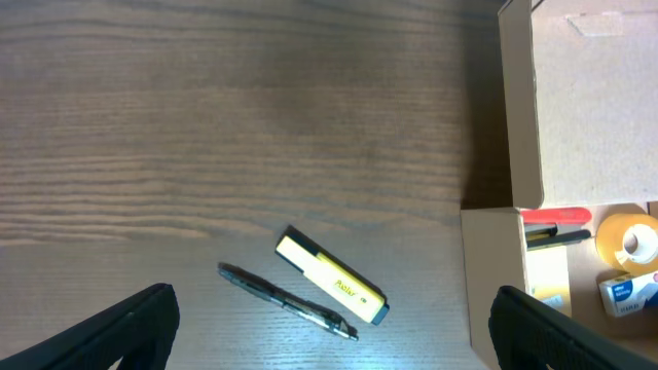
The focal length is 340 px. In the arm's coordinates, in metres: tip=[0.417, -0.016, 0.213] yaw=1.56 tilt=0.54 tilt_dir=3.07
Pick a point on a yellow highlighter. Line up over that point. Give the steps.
Yellow highlighter: at (298, 250)
Going straight down, the gripper lands at: (321, 241)
Gap right in the image ~ -0.021 m
Gap up in the image ~ -0.006 m
Image right, in the arm's axes = (cos(yaw), sin(yaw)) = (cos(1.56), sin(1.56)) = (0.011, 1.000)
Image up, in the arm's axes = (-sin(yaw), cos(yaw)) = (-1.000, 0.011)
Move = gap right * image right + gap up * image up = -0.021 * (0.011, 1.000) + (-0.006) * (-1.000, 0.011) = (0.006, -0.021) m
Goal = tip + move = (0.417, -0.016) + (0.006, -0.021) = (0.423, -0.037) m
Distance to move = sqrt(0.006**2 + (-0.021)**2) = 0.022 m
Lined up already (within 0.02 m)? 0.022 >= 0.02, so no
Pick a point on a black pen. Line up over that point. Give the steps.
Black pen: at (304, 308)
Going straight down, the gripper lands at: (321, 241)
Gap right in the image ~ -0.014 m
Gap up in the image ~ -0.061 m
Image right, in the arm's axes = (cos(yaw), sin(yaw)) = (cos(1.56), sin(1.56)) = (0.011, 1.000)
Image up, in the arm's axes = (-sin(yaw), cos(yaw)) = (-1.000, 0.011)
Move = gap right * image right + gap up * image up = -0.014 * (0.011, 1.000) + (-0.061) * (-1.000, 0.011) = (0.061, -0.015) m
Goal = tip + move = (0.417, -0.016) + (0.061, -0.015) = (0.478, -0.031) m
Distance to move = sqrt(0.061**2 + (-0.015)**2) = 0.063 m
Lined up already (within 0.02 m)? 0.063 >= 0.02, so no
